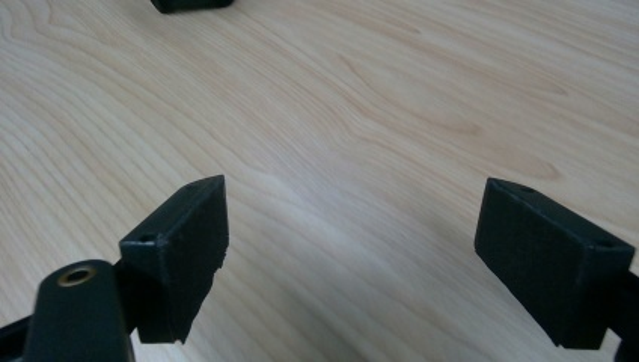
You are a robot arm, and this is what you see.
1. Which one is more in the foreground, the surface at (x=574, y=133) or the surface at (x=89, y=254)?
surface at (x=89, y=254)
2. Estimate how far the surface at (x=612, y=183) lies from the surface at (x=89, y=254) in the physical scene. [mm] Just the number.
242
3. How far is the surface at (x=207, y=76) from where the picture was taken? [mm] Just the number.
205
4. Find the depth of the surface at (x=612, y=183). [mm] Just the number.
157
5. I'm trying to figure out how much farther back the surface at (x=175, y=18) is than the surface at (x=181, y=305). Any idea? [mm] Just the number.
174
